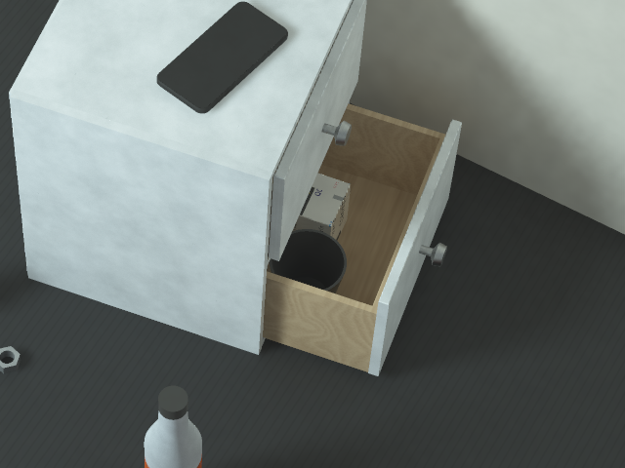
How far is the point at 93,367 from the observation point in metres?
2.549

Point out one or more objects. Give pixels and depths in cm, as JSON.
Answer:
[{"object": "phone", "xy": [222, 57], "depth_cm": 235.1}]

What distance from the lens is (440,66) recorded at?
2.623 meters

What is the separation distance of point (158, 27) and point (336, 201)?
0.331 m

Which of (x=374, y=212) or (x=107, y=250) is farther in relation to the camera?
(x=374, y=212)

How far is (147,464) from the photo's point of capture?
2354 mm

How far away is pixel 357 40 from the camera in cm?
247.0

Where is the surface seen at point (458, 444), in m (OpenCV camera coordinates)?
(0.162, 0.234, 2.519)

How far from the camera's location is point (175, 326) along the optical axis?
8.470 feet

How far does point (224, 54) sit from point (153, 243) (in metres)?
0.235

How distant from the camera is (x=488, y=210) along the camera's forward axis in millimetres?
2694

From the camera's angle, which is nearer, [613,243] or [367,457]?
[367,457]

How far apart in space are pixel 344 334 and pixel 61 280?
33.8 cm

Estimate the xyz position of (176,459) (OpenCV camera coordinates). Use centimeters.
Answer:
(-14.0, 23.2, 232.3)

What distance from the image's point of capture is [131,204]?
2.404 m

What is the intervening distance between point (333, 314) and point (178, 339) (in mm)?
203

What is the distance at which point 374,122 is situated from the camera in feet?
8.522
